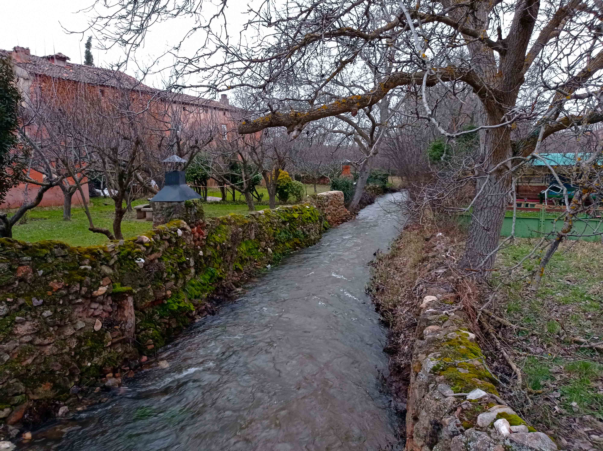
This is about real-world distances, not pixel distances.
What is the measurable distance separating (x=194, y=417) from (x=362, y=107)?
4.24 metres

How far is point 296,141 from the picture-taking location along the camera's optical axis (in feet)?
57.7

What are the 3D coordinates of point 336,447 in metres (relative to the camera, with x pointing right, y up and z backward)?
(0.34, -2.18, -3.35)

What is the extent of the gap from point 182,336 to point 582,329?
5508 mm

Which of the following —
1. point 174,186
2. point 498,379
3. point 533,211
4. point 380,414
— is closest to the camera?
point 498,379

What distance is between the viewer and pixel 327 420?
370 centimetres

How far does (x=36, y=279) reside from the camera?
12.9 feet

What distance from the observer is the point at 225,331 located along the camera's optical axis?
5.78 meters

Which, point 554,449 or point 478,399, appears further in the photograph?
point 478,399

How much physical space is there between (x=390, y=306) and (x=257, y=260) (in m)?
4.16

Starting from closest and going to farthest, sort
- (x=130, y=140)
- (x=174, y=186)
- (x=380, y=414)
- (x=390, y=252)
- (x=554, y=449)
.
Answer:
(x=554, y=449) → (x=380, y=414) → (x=174, y=186) → (x=130, y=140) → (x=390, y=252)

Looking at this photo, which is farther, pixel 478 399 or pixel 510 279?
pixel 510 279

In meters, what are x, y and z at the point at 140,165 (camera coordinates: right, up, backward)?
(-3.82, 1.43, -8.09)

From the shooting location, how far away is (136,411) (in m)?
3.93

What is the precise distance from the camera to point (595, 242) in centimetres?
789

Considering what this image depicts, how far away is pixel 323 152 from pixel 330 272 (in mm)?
17998

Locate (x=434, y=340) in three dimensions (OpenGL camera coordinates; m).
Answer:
(1.38, -1.19, -3.53)

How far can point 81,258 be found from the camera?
447 centimetres

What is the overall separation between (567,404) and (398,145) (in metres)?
12.4

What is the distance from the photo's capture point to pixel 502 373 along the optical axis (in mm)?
3322

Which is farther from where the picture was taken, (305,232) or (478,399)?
(305,232)

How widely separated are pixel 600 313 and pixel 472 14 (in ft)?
13.0

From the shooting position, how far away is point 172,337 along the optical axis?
5613mm
